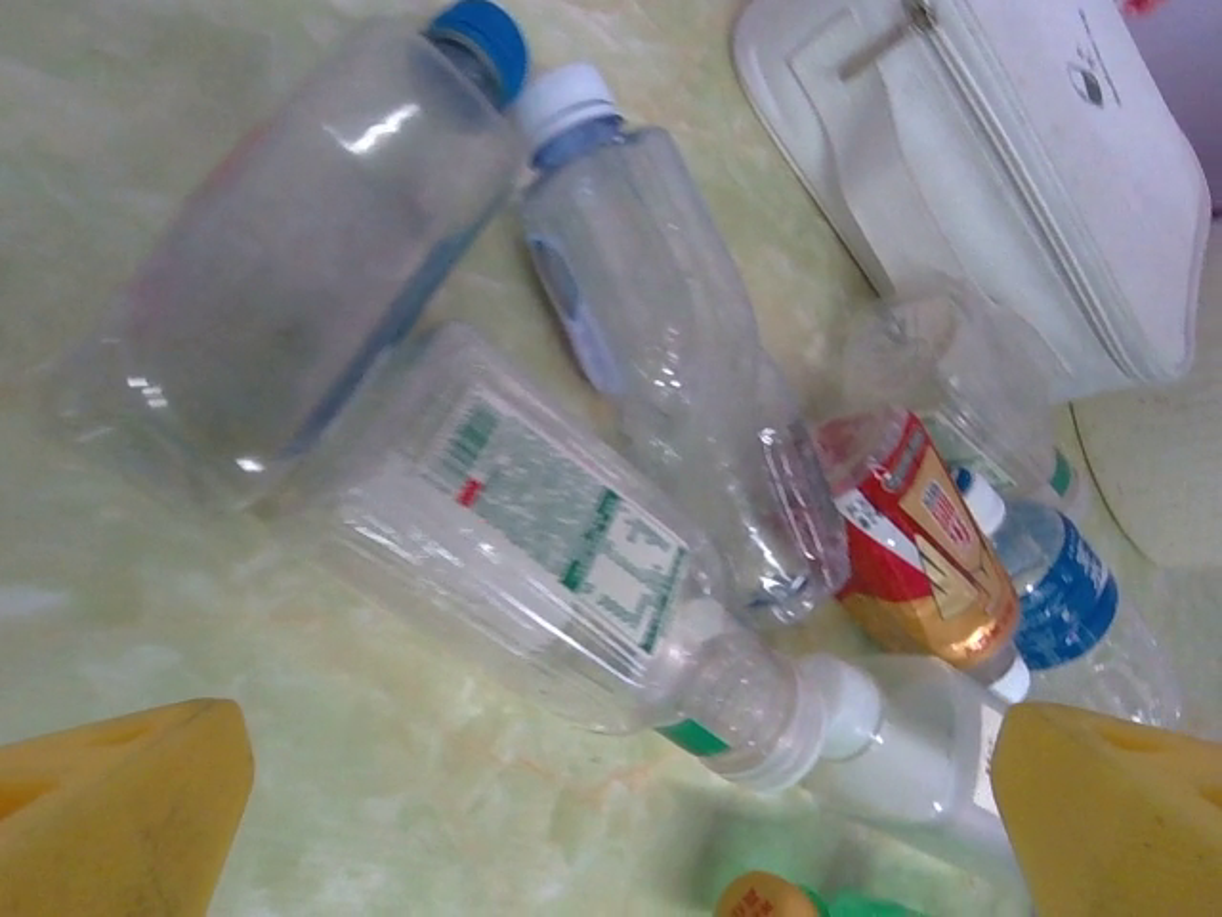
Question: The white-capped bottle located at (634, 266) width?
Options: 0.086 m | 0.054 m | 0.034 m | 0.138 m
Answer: 0.054 m

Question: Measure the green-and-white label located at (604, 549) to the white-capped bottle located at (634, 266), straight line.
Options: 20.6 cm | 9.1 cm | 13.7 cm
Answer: 9.1 cm

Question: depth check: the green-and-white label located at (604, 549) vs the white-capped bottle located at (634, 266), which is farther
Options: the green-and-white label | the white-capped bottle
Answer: the white-capped bottle

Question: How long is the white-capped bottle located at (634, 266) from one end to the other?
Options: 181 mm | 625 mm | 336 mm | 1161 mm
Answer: 181 mm

